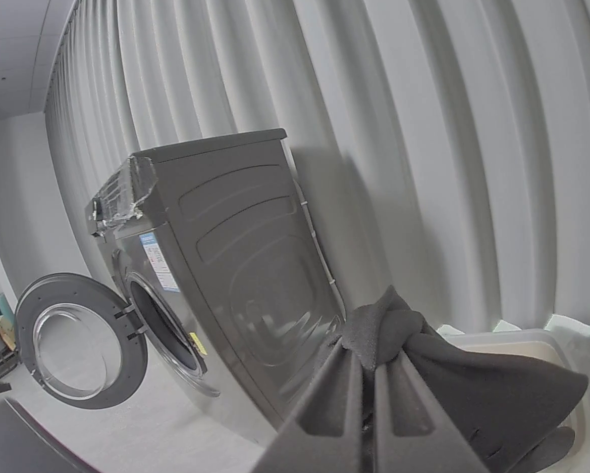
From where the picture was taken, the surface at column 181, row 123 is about 44.2in away.
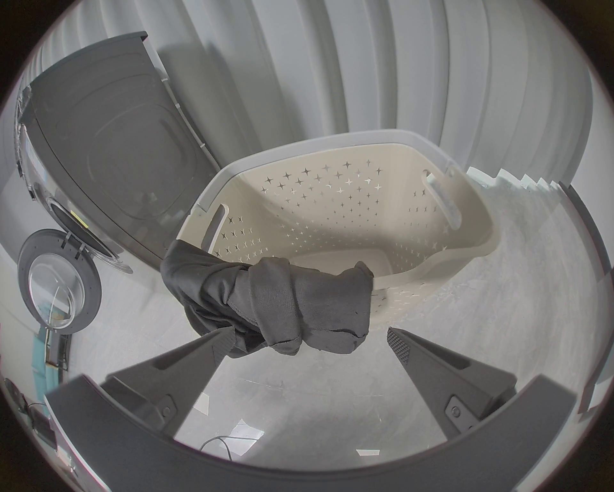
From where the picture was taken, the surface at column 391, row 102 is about 16.5in away.
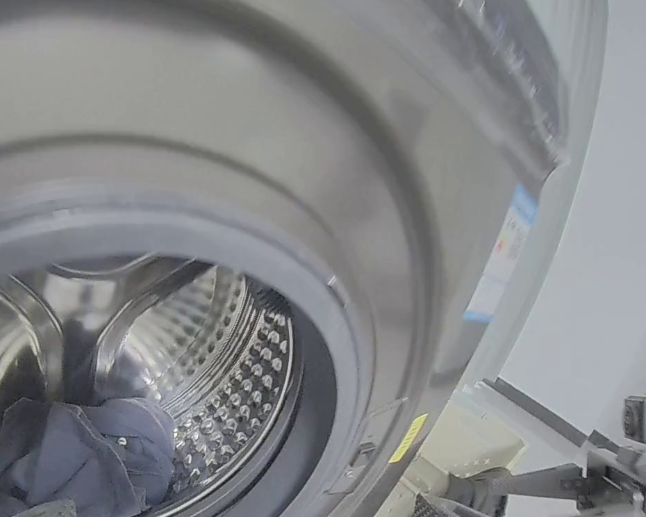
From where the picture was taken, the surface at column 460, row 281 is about 10.6in away.
